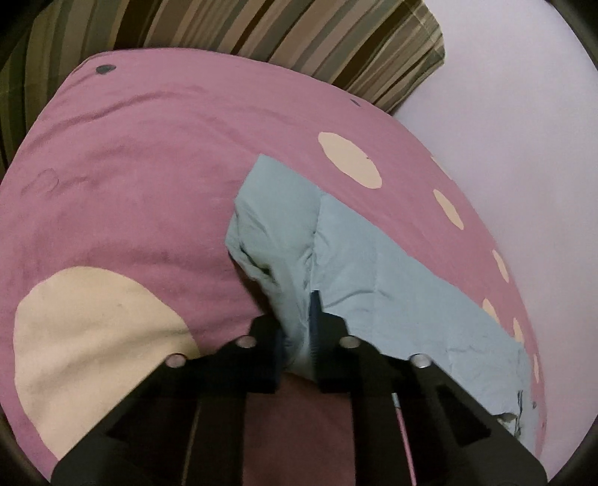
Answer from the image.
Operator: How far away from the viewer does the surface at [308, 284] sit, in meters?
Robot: 0.125
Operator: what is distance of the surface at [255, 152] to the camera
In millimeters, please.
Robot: 190
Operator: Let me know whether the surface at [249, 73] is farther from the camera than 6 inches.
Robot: Yes.
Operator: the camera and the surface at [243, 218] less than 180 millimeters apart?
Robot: Yes.
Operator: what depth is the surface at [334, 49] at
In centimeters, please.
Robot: 45.3
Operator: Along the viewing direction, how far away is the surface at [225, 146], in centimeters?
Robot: 17.5
